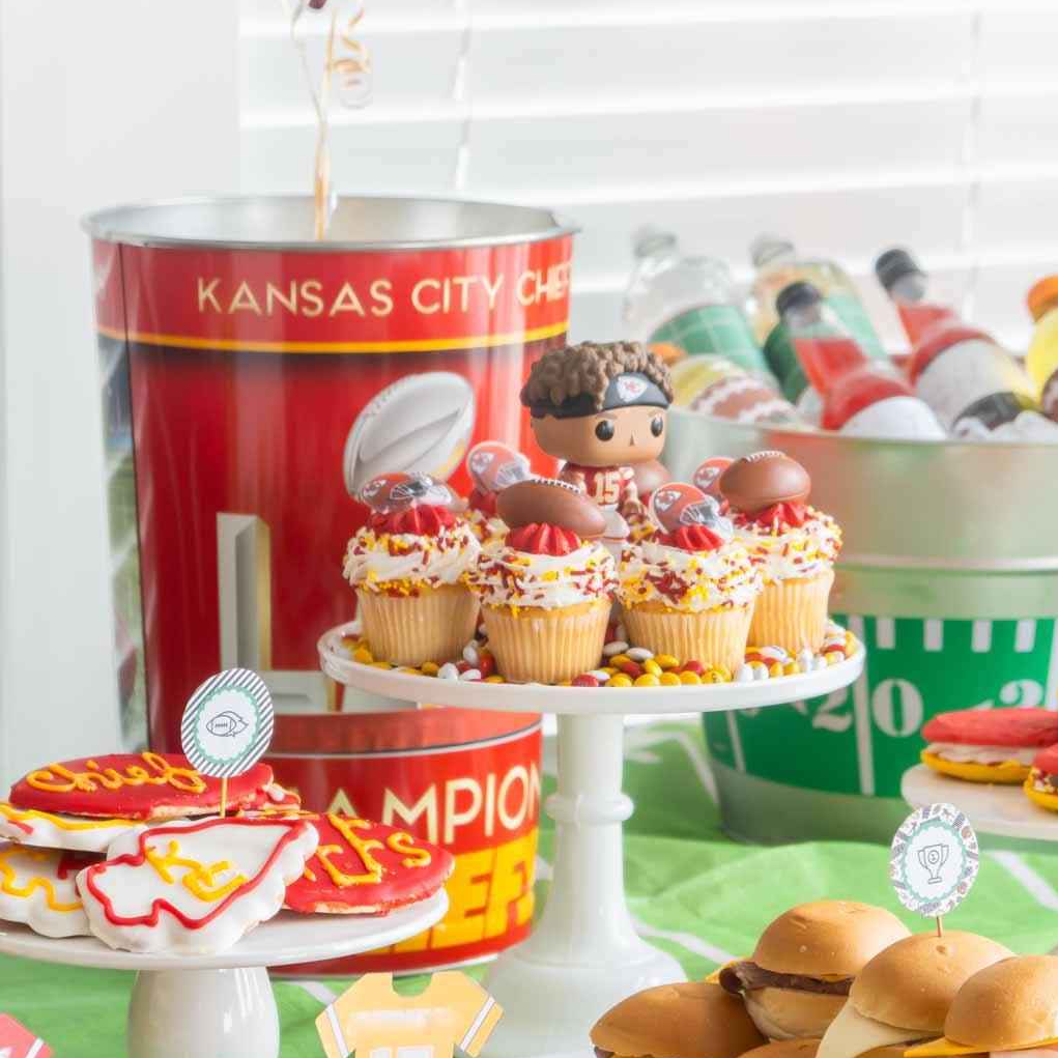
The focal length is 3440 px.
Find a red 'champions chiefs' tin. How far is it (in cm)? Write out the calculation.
Position in the image: (282, 482)
Edge pixels: (270, 202), (399, 964)
Size in pixels = sqrt((399 - 270)^2 + (964 - 202)^2) = 773 px
Physical size: about 38.6 cm
Distance from the camera = focal length * physical size / size in pixels = 3440 * 38.6 / 773 = 171.8 cm
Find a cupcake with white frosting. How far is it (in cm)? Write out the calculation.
Position in the image: (783, 547)
Edge pixels: (763, 451), (806, 648)
Size in pixels = sqrt((806 - 763)^2 + (648 - 451)^2) = 202 px
Physical size: about 9.8 cm
Distance from the camera = focal length * physical size / size in pixels = 3440 * 9.8 / 202 = 166.9 cm
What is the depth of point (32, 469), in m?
2.192
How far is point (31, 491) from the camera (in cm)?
219.5
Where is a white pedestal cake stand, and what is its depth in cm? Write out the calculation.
Position in the image: (584, 838)
Edge pixels: (566, 1048), (584, 689)
Size in pixels = sqrt((584 - 566)^2 + (1048 - 689)^2) = 359 px
Physical size: about 17.2 cm
Distance from the camera = focal length * physical size / size in pixels = 3440 * 17.2 / 359 = 164.8 cm
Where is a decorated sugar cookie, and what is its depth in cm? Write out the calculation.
Position in the image: (195, 883)
Edge pixels: (86, 913), (314, 848)
Size in pixels = sqrt((314 - 86)^2 + (913 - 848)^2) = 237 px
Physical size: about 9.8 cm
Distance from the camera = focal length * physical size / size in pixels = 3440 * 9.8 / 237 = 142.2 cm
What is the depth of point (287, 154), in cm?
230.9
